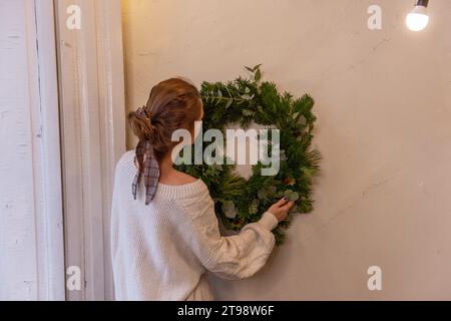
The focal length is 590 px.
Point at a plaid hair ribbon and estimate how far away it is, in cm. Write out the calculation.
Pixel: (145, 167)
Opposite edges: (141, 107), (147, 204)
Size in the image = √((147 − 141)² + (204 − 107)²) = 97 px
Physical size ≈ 28.6 cm
Distance from the camera = focal length × physical size / size in the image = 590 × 28.6 / 97 = 174.0 cm
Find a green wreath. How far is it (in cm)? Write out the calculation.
Pixel: (292, 149)
Opposite edges: (254, 67), (278, 244)
Size in the image = √((278 − 254)² + (244 − 67)²) = 179 px
Physical size ≈ 61.3 cm
Distance from the camera = focal length × physical size / size in the image = 590 × 61.3 / 179 = 202.1 cm
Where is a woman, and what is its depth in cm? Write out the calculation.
Pixel: (175, 213)
Opposite edges: (151, 90), (193, 299)
Size in the image = √((193 − 151)² + (299 − 90)²) = 213 px
Physical size ≈ 64.6 cm
Distance from the camera = focal length × physical size / size in the image = 590 × 64.6 / 213 = 178.9 cm
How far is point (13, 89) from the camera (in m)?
2.01
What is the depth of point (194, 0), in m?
2.05
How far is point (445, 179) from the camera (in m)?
2.10
